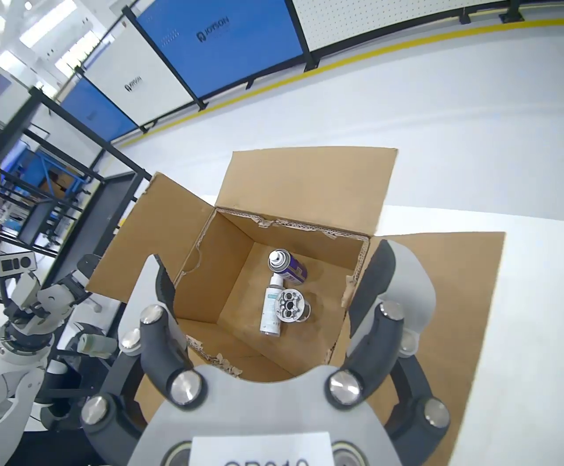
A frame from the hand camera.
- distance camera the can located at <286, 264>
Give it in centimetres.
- 35.9 centimetres.
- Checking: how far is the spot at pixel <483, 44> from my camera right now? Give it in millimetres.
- 1134 millimetres.
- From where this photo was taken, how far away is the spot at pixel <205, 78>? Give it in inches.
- 90.3 inches.
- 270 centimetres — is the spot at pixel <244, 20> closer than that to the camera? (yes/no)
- Yes.
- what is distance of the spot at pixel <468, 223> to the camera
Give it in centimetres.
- 34.2 centimetres.
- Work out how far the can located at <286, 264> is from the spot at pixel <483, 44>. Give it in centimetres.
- 194.0 centimetres.
